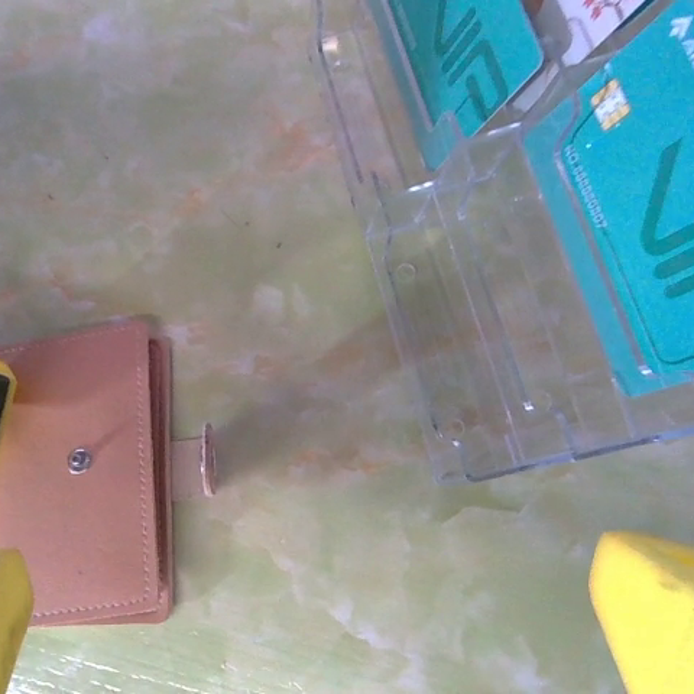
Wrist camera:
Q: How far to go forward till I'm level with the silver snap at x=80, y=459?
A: 9.9 cm
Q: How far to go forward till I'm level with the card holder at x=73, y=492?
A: 9.2 cm
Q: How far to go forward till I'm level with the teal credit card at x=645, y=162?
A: 8.1 cm
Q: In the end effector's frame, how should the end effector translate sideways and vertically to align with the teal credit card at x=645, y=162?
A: 8.8 cm right; 5.5 cm up
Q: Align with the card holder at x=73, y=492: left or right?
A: left
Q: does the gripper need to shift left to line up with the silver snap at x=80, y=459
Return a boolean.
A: true
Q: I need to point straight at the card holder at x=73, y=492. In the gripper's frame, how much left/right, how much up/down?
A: 8.2 cm left; 5.9 cm down
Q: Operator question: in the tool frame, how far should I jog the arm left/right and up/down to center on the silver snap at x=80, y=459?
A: 8.1 cm left; 5.0 cm down
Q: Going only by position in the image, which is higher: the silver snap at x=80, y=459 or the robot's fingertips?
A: the silver snap at x=80, y=459
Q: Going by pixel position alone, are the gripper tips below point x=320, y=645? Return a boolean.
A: false
